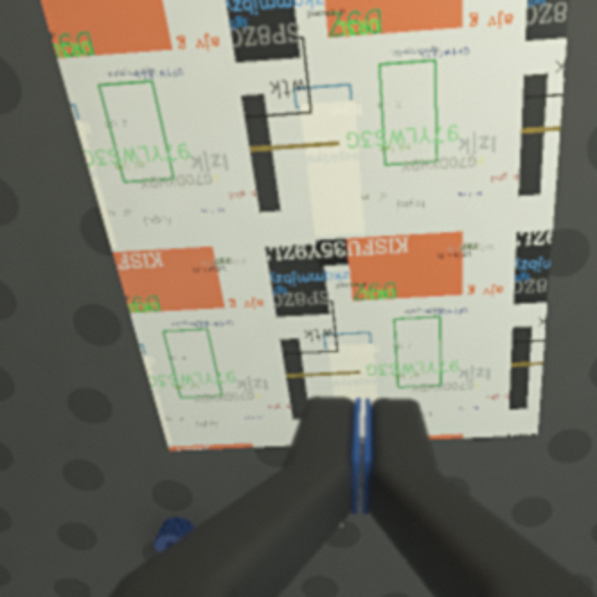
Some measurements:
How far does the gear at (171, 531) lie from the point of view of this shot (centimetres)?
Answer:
33.9 centimetres
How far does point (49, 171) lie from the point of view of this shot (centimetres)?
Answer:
26.1 centimetres
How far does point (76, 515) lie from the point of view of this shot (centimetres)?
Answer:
35.8 centimetres
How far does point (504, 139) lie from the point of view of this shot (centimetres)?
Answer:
22.2 centimetres
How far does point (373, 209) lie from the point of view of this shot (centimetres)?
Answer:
24.5 centimetres
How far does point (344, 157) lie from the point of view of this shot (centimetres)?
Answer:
23.7 centimetres
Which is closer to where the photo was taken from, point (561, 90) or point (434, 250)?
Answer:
point (561, 90)
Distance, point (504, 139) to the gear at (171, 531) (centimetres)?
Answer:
29.0 centimetres
